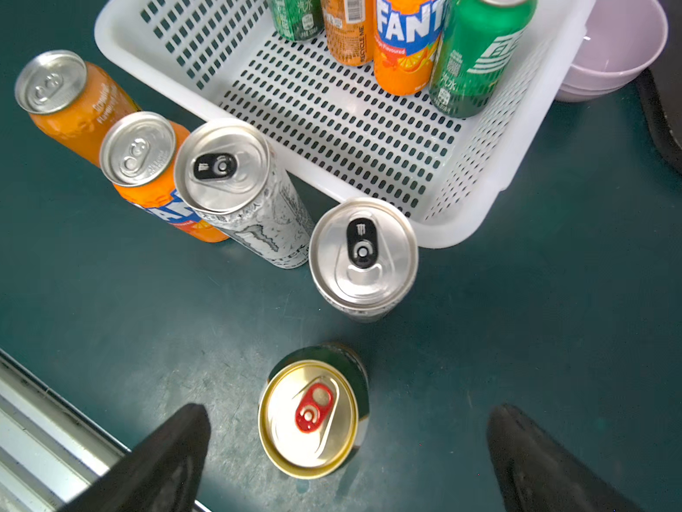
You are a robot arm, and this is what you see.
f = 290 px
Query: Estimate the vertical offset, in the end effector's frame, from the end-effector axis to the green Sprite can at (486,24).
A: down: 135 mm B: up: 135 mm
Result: B
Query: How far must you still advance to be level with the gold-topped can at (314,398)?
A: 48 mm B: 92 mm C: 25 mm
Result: A
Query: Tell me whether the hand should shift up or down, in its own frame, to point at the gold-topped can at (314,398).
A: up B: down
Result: B
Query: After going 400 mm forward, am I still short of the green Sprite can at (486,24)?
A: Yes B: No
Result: B
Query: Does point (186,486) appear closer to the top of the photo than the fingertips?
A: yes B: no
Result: B
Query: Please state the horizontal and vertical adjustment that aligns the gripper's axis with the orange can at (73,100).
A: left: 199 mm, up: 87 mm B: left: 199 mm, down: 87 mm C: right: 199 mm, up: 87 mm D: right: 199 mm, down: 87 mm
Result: A
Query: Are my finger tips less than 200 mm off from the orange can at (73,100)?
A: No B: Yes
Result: A
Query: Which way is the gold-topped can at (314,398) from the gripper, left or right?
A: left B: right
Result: A
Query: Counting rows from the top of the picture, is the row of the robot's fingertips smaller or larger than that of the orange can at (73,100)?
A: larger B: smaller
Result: A
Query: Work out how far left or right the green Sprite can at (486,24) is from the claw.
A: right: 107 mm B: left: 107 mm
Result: A
